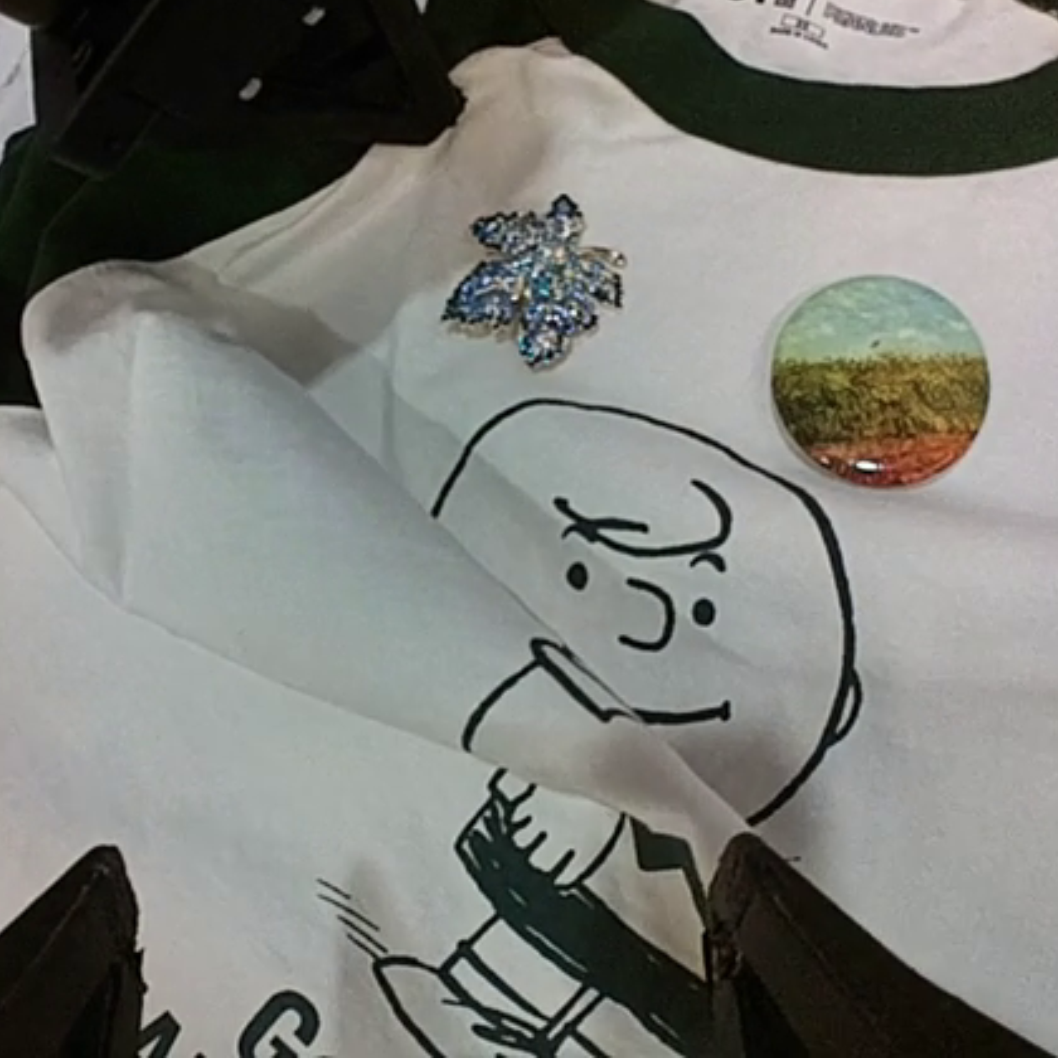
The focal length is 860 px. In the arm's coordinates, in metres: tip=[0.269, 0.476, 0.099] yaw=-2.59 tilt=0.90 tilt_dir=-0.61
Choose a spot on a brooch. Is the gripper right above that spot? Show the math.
Brooch: at (540, 288)
Spot straight below the gripper: (578, 842)
Error right in the image ≈ 0.000 m
Error up in the image ≈ 0.117 m
Image right, in the arm's axes = (cos(yaw), sin(yaw)) = (cos(-2.59), sin(-2.59)) = (-0.852, -0.524)
Image up, in the arm's axes = (-sin(yaw), cos(yaw)) = (0.524, -0.852)
Move = error right × image right + error up × image up = 0.000 × (-0.852, -0.524) + 0.117 × (0.524, -0.852) = (0.061, -0.100) m
New position = tip + move = (0.269, 0.476) + (0.061, -0.100) = (0.330, 0.376) m
Distance to move = √(0.061² + (-0.100)²) = 0.117 m
Lined up (within 0.02 m)? 0.117 ≥ 0.02, so no
